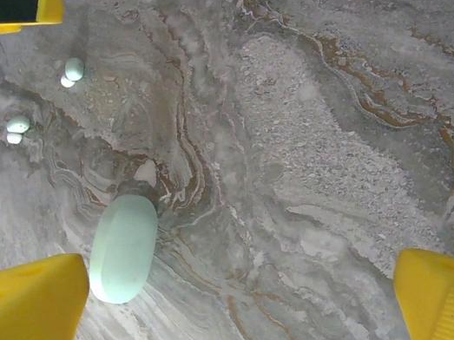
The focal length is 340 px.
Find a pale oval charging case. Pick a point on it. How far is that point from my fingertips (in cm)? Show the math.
Where the fingertips would meet: at (241, 268), depth ~ 9.3 cm
Pale oval charging case: at (123, 248), depth ~ 18.2 cm
Ahead = object depth - fingertip depth = 18.2 - 9.3 = 8.9 cm
Right of the fingertips ~ -6.2 cm
Down from the fingertips ~ 2.3 cm
Straight-line distance = sqrt(ahead**2 + right**2 + down**2) = sqrt(8.9**2 + (-6.2)**2 + 2.3**2) = 11.1 cm
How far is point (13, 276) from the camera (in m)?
0.076
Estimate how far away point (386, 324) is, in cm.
15.9
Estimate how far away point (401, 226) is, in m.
0.169
